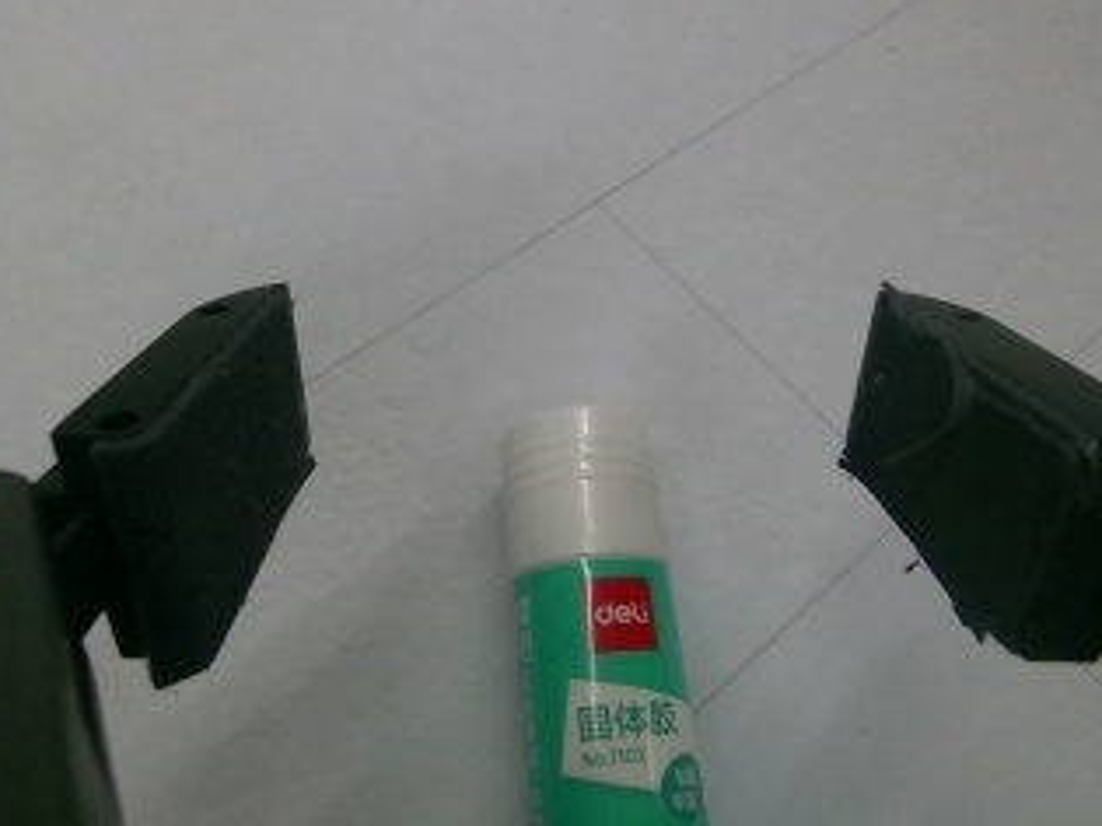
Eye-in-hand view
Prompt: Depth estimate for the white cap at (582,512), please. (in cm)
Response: 11.3 centimetres

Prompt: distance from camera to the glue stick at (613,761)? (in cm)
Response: 9.9 centimetres

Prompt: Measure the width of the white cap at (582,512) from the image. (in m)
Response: 0.023 metres

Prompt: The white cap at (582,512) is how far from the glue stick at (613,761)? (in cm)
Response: 3.4 centimetres

